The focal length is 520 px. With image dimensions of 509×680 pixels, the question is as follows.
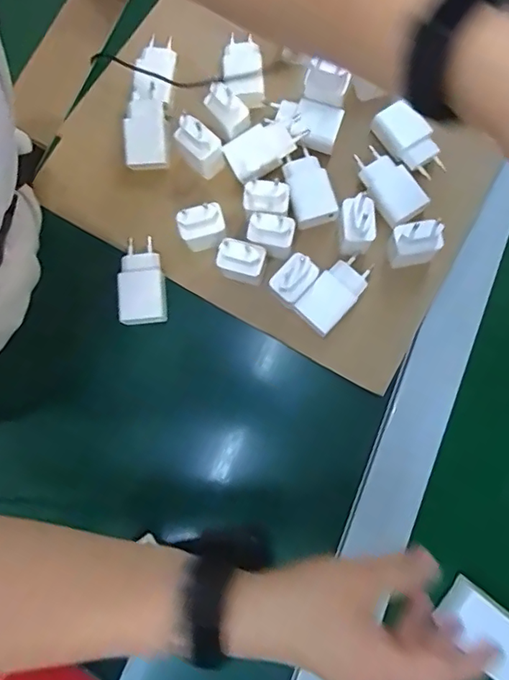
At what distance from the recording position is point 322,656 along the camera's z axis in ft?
0.942

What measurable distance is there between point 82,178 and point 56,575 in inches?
14.06

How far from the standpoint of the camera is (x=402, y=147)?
46.7cm

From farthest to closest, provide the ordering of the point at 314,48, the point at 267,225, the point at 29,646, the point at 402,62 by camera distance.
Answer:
the point at 267,225
the point at 29,646
the point at 314,48
the point at 402,62

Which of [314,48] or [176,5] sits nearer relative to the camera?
[314,48]

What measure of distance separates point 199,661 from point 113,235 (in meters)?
0.349

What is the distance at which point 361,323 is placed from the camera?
1.577ft

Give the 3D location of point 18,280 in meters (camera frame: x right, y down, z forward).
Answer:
(-0.185, -0.049, 0.412)

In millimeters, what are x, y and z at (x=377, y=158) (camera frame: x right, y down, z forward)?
(117, -173, 472)

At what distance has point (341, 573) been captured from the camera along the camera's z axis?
0.306 meters

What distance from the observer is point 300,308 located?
454 millimetres

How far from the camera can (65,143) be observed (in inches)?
19.88

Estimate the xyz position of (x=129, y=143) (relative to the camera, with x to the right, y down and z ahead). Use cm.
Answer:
(-11.6, -18.6, 47.3)

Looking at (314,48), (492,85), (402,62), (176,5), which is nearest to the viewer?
(492,85)

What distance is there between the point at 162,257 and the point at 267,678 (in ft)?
1.640

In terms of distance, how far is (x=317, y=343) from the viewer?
18.87 inches

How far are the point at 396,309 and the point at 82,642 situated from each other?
0.345 m

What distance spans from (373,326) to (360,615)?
251 millimetres

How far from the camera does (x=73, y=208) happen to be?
50.0cm

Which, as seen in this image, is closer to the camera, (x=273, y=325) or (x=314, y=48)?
(x=314, y=48)

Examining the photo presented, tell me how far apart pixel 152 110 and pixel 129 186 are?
7.6 centimetres

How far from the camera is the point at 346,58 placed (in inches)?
9.42

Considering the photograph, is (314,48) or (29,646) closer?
(314,48)
